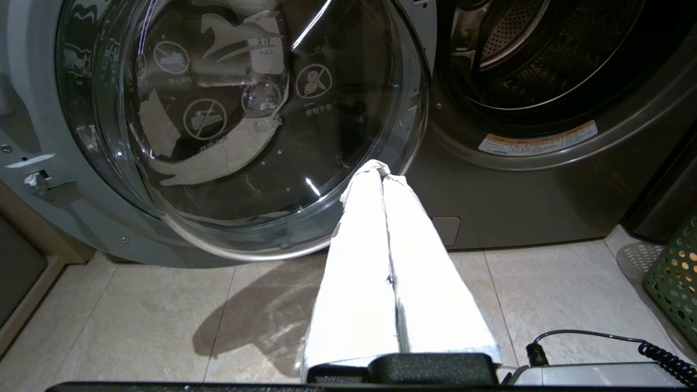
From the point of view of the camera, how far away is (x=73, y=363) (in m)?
0.772

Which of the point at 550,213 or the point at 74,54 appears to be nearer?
the point at 74,54

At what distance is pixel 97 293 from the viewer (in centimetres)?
89.5

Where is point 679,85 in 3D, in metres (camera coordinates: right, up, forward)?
(0.604, 0.204, 0.637)

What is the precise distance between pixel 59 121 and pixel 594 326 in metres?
0.991

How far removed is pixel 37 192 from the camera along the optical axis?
33.6cm

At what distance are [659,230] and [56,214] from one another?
47.82 inches

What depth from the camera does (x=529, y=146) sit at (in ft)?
2.387

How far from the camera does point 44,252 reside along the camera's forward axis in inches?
35.58

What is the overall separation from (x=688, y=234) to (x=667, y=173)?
19.1 cm

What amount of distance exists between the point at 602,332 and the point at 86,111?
3.230 ft

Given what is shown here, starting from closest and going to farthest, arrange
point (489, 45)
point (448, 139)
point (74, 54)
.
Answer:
1. point (74, 54)
2. point (448, 139)
3. point (489, 45)

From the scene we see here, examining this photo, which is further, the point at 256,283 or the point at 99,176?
the point at 256,283

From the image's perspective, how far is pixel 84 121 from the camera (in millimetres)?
331

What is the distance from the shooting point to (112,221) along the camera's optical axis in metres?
0.396

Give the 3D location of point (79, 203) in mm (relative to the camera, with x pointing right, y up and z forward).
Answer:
(-282, -6, 368)

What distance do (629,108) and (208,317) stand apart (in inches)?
39.40

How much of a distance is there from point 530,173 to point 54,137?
0.781 m

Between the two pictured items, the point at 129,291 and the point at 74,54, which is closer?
the point at 74,54

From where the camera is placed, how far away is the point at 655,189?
0.838 m

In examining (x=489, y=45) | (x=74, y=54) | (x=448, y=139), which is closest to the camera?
(x=74, y=54)

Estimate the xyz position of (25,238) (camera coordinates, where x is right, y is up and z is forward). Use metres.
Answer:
(-0.787, -0.100, 0.856)

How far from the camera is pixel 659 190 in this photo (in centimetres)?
83.0
